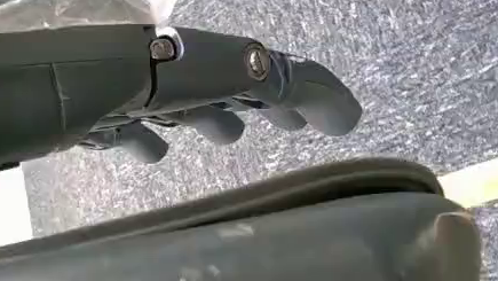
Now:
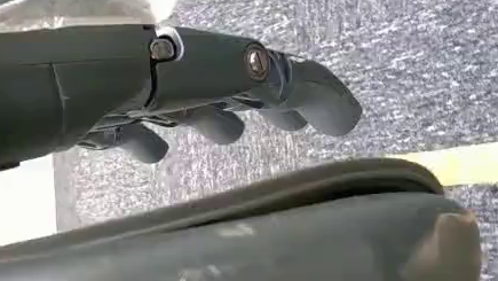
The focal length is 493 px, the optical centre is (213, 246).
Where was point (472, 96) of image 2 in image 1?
[428, 133]
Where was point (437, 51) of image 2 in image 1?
[387, 98]
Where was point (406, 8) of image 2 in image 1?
[351, 66]
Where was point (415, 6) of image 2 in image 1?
[358, 63]
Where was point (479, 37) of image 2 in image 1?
[422, 80]
